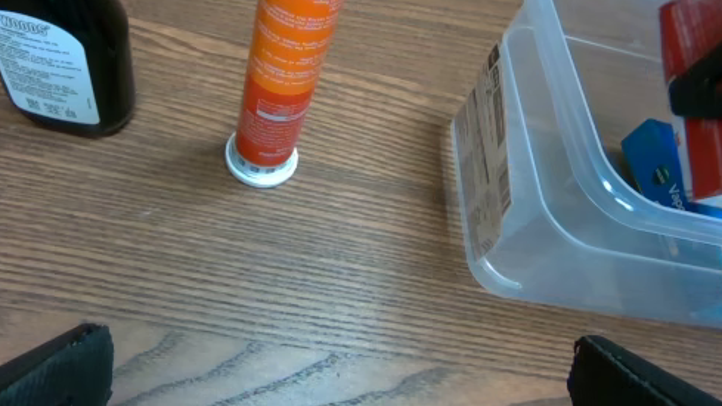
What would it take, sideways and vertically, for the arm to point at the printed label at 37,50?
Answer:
4.2 inches to the left; 1.6 inches up.
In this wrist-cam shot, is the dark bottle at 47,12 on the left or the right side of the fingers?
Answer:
Left.
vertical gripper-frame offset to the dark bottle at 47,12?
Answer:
2.1 inches up.
